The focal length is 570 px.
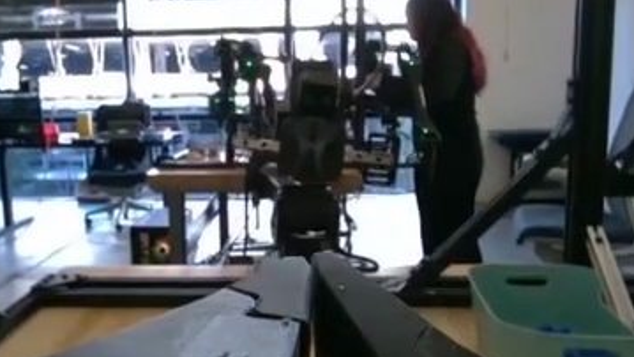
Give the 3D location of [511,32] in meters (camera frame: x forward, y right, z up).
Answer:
(4.690, 1.509, 1.149)

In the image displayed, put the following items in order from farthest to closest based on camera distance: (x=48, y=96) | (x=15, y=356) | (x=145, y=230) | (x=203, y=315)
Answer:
1. (x=48, y=96)
2. (x=145, y=230)
3. (x=15, y=356)
4. (x=203, y=315)

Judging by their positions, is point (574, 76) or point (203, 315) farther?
point (574, 76)

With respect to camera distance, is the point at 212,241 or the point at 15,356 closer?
the point at 15,356

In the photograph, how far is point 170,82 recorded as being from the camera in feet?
14.77

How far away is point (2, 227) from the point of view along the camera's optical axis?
4.10 m

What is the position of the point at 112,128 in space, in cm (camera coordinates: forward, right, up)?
(383.4, -142.5, 35.0)

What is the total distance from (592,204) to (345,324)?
76.5 centimetres

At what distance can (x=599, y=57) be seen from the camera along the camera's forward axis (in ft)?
2.42

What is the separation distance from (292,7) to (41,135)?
2.20 meters

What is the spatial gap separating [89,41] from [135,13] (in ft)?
1.43

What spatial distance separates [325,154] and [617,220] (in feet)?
6.88

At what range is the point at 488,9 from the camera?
469.9cm

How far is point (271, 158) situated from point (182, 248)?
5.270ft

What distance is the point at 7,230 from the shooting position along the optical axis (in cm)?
396.9

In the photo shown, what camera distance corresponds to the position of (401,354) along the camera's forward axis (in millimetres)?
68

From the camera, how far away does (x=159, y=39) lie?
445.2 centimetres

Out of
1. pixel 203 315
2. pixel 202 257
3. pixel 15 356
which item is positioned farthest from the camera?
pixel 202 257

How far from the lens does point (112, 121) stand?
3.86m

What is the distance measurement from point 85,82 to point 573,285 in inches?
174.23

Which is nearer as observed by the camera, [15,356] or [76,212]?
[15,356]

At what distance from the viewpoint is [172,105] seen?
175.84 inches

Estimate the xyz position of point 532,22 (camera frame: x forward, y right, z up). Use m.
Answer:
(4.664, 1.662, 1.223)
